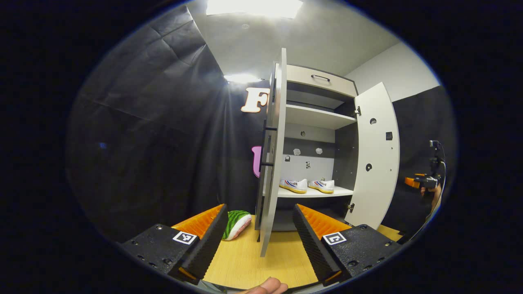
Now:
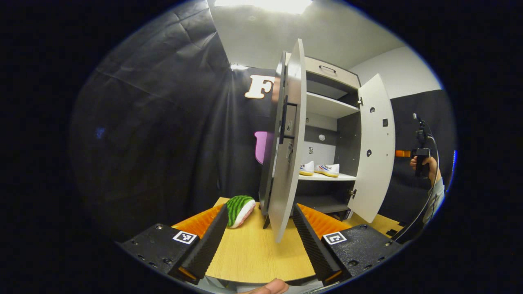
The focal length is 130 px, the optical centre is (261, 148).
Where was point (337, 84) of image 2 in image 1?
[331, 94]
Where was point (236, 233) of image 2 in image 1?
[230, 245]
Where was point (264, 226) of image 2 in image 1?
[258, 239]
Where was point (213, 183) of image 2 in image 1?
[213, 197]
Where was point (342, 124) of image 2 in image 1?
[340, 135]
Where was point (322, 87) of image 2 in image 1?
[316, 98]
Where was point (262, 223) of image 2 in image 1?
[256, 236]
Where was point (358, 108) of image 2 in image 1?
[355, 119]
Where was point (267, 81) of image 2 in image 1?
[263, 93]
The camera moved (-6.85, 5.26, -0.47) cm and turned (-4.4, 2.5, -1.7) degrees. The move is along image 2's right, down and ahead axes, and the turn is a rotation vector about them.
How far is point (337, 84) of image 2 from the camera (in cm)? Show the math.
In image 1: (331, 94)
Lens distortion: too large to triangulate
Depth by eye: about 63.0 cm
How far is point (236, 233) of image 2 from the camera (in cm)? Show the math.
In image 1: (230, 245)
Lens distortion: too large to triangulate
Depth by eye: about 50.6 cm
